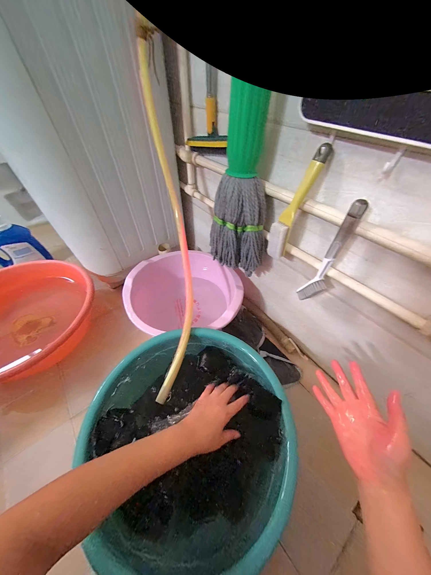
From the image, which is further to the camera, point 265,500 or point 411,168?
point 265,500

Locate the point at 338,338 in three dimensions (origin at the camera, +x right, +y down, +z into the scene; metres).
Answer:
(0.349, 0.146, 0.541)

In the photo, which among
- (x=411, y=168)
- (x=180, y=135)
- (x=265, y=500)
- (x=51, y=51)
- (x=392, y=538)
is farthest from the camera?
(x=180, y=135)

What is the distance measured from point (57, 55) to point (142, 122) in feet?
0.616

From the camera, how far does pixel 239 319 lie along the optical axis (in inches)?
29.50

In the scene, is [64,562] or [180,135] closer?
[64,562]

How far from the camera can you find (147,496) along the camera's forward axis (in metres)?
0.320

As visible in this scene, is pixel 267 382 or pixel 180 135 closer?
pixel 267 382

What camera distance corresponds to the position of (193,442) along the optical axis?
12.01 inches

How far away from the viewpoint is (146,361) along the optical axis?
48.9 cm

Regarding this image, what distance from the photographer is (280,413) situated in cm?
40.7

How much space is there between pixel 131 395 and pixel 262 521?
0.328 metres

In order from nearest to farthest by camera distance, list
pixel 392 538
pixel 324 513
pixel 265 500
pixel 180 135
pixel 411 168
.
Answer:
pixel 392 538 < pixel 411 168 < pixel 265 500 < pixel 324 513 < pixel 180 135

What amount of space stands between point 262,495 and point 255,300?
0.533 meters

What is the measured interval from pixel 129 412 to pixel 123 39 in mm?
821

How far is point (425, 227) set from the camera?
0.298m

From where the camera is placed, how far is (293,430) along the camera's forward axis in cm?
38.7

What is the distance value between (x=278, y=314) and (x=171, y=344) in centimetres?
38.3

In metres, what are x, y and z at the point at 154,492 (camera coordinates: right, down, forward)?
(-0.105, 0.350, 0.326)

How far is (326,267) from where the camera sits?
0.402 meters

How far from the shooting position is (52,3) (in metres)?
0.343

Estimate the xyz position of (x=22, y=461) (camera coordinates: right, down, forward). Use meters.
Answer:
(-0.500, 0.451, 0.495)

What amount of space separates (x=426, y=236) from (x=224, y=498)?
0.558 meters
